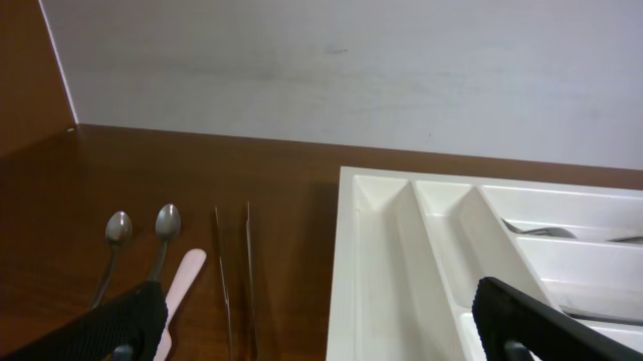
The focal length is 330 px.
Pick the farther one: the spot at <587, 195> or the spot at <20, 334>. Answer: The farther one is the spot at <587, 195>.
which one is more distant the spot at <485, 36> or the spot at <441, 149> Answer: Probably the spot at <441, 149>.
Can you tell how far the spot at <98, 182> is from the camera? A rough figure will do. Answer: About 466mm.
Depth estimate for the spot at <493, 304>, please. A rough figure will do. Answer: It's roughly 86mm from the lens.
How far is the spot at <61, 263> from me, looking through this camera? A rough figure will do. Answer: The spot at <61, 263> sits about 328mm away.
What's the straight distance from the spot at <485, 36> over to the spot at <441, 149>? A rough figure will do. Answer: Looks like 200mm.
